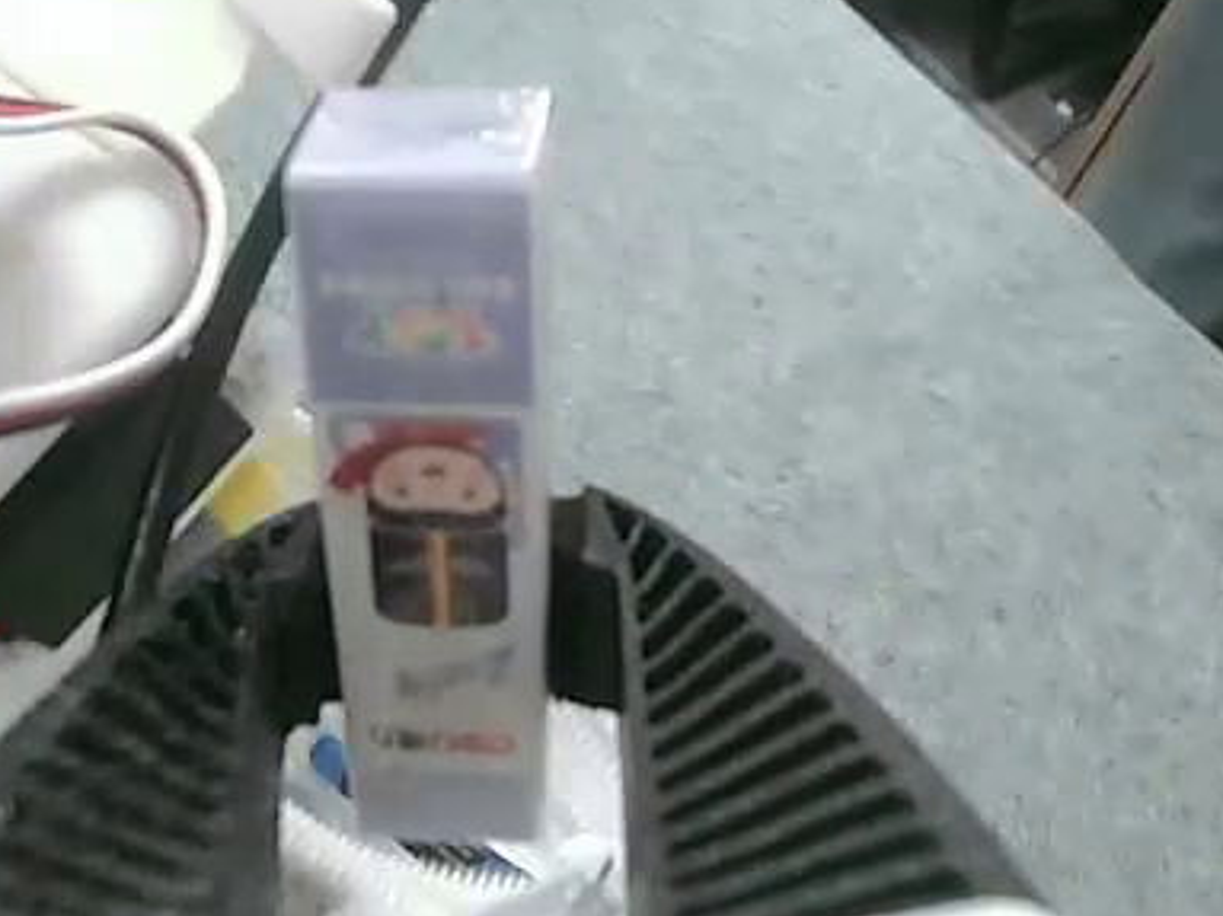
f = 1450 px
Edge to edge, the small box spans 1.8 cm.
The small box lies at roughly 11.4 cm from the camera.
